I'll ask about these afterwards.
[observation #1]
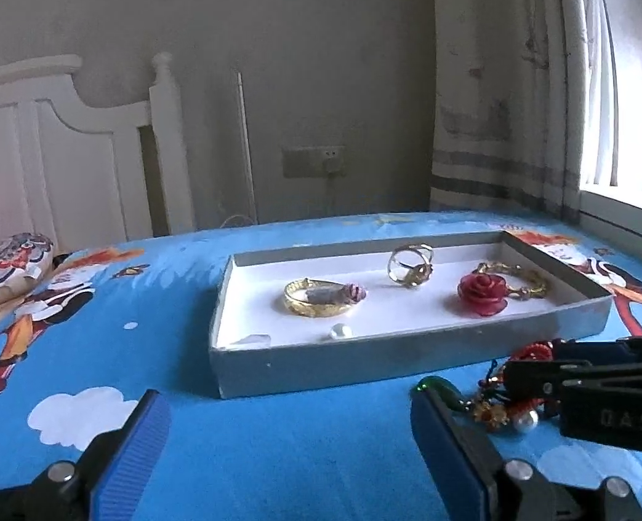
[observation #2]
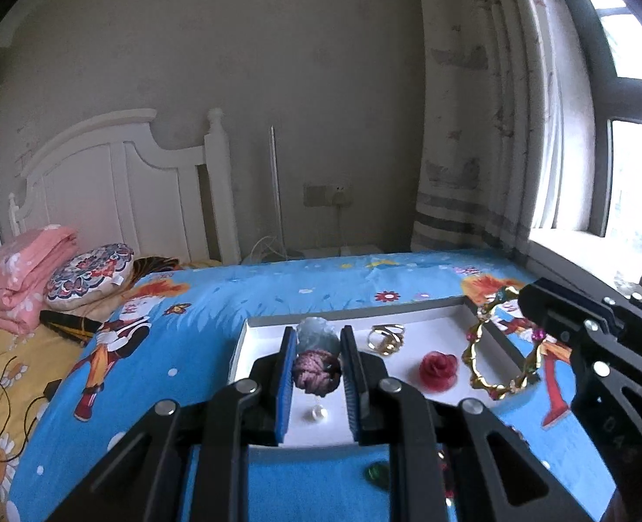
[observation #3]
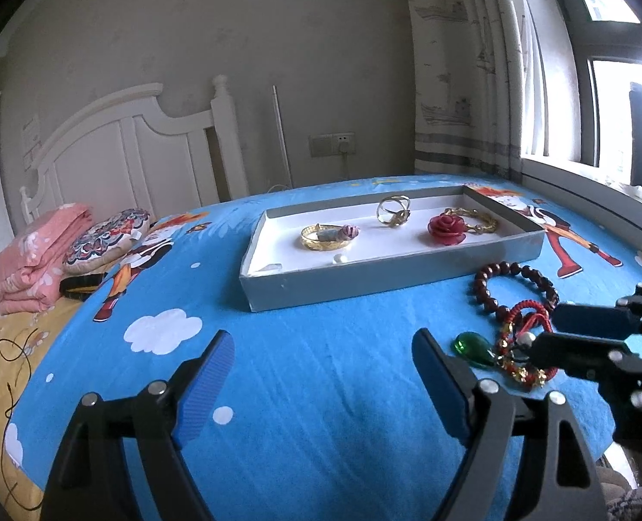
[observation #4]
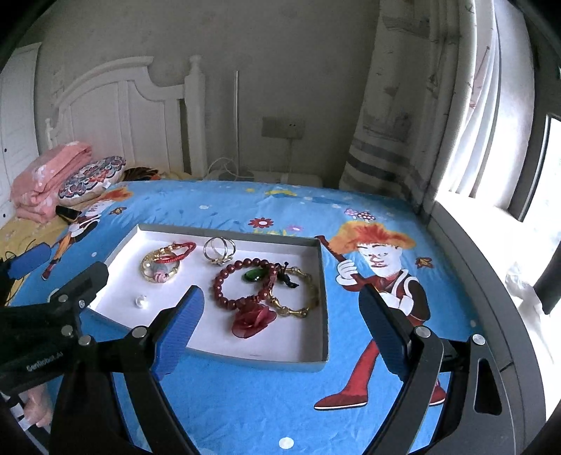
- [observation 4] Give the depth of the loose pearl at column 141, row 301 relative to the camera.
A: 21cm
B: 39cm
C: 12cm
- A
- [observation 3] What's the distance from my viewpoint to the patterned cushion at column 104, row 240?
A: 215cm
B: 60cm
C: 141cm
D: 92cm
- B
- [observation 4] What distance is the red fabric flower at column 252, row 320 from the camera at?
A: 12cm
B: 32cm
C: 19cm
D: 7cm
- C
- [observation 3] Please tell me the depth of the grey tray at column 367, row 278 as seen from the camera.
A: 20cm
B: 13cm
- A
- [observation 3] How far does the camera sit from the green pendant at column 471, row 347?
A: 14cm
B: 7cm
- A
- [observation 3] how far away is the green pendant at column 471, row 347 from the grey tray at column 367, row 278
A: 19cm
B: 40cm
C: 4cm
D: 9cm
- D
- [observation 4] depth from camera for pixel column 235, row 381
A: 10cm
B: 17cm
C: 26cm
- B
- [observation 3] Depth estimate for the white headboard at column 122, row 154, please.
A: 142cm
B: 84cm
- B
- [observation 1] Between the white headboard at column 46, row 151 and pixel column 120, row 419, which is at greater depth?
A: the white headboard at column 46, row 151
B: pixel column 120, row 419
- A
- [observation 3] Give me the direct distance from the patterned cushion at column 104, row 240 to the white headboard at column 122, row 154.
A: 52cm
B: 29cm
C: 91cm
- A
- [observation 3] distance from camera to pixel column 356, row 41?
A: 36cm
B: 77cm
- B
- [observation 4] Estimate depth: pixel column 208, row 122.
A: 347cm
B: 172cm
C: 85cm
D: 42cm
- C
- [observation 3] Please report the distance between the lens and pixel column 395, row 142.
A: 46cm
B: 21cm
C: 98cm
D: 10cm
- C
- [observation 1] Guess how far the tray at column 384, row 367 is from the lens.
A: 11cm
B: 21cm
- B
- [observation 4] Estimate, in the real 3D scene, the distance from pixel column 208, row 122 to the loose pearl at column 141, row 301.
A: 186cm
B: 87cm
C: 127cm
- B
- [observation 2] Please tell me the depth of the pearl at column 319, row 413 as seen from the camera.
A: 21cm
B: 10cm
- A
